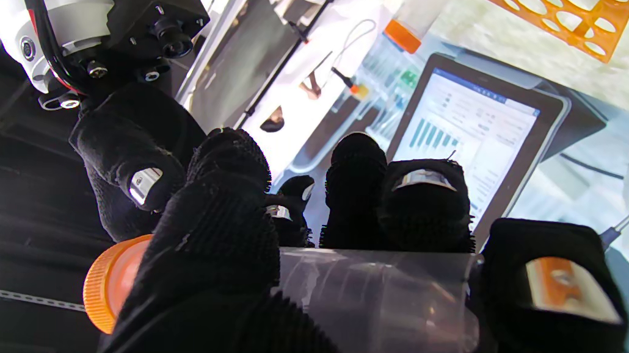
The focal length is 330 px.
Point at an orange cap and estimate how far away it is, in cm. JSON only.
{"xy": [396, 31], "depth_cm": 28.3}
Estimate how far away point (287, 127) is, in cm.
125.5
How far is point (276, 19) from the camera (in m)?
1.859
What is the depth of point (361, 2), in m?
1.210
